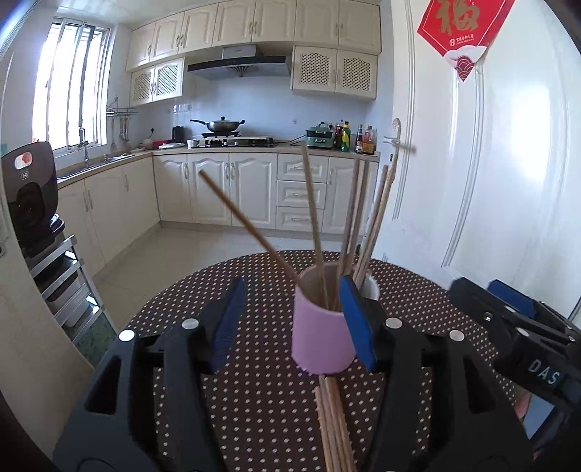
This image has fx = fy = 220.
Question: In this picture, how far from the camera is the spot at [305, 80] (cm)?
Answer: 164.1 cm

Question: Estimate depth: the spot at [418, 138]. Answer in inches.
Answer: 23.7 in

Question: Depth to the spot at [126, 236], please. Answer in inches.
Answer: 57.8 in

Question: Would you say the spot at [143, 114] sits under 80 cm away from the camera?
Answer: No

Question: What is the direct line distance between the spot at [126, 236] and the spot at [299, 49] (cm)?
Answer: 212.4 cm

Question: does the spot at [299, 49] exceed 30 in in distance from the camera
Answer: Yes

